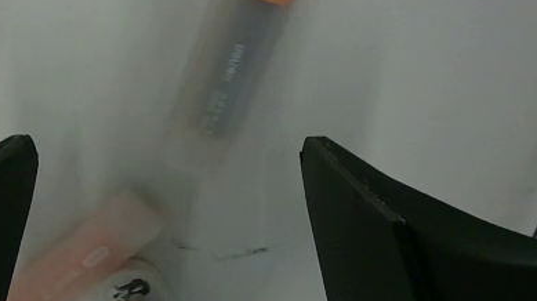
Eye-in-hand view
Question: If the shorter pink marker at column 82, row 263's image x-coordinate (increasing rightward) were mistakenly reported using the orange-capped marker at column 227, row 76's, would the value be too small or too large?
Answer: Too large.

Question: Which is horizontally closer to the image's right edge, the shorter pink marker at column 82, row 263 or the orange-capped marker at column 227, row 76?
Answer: The orange-capped marker.

